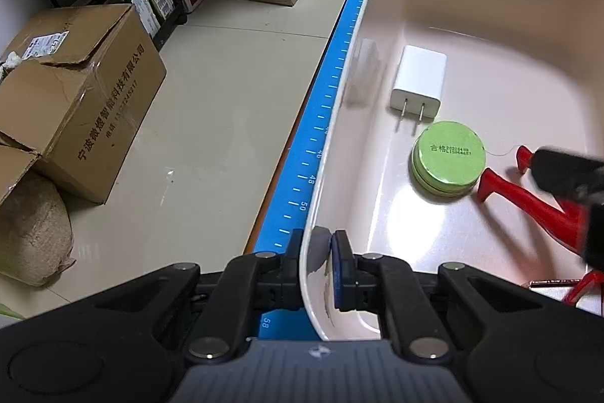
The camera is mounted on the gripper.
Operator: For my lab report, what is the width of the white charger located at [420, 84], in millimeters? Answer in JSON.
Robot: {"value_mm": 34}
Operator: Let me check the distance from the white charger located at [420, 84] to the green tin located at [448, 158]. Give it in millimeters. Answer in JSON.
Robot: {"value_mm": 59}
Operator: From this vantage point, how far off is the white charger located at [420, 84], in millimeters? Answer in JSON.
Robot: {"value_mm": 255}
Operator: If I'm looking through this camera, how far away is the green tin located at [448, 158], in millimeters? Answer in JSON.
Robot: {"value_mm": 228}
